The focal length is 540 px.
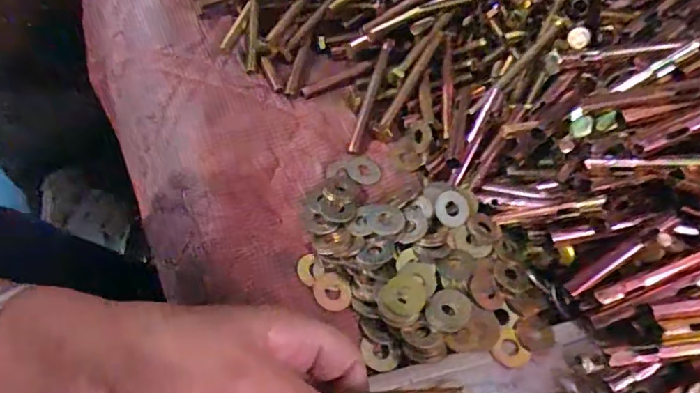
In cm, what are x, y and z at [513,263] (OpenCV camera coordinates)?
(10.6, 4.4, 35.2)

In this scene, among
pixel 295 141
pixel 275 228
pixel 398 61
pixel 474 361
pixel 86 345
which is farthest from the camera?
pixel 398 61

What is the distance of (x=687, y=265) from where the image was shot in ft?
1.091

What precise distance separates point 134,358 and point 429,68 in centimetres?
31.3

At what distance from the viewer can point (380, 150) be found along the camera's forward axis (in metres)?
0.409

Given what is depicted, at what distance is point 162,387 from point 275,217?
157 mm

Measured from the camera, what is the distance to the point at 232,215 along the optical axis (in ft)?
1.167

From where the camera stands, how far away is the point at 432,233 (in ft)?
1.155

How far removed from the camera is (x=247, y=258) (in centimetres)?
34.1

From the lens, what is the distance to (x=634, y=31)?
0.405 m

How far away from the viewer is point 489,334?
31.9 centimetres

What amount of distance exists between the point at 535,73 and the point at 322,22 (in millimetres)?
175

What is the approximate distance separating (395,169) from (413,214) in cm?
5.0

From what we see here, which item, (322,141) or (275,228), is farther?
(322,141)

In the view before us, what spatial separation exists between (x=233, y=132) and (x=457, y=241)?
171mm

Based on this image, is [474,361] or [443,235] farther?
[443,235]

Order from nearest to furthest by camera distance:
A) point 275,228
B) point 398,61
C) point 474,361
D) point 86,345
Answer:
point 86,345 → point 474,361 → point 275,228 → point 398,61

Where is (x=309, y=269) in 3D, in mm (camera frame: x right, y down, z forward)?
(-26, 46, 338)

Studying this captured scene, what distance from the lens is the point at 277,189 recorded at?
1.203 ft

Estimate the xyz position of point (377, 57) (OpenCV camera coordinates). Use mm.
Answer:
(22, -112, 435)

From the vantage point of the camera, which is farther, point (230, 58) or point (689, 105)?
point (230, 58)

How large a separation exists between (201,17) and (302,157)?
15.7cm

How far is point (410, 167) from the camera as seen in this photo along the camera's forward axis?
398mm
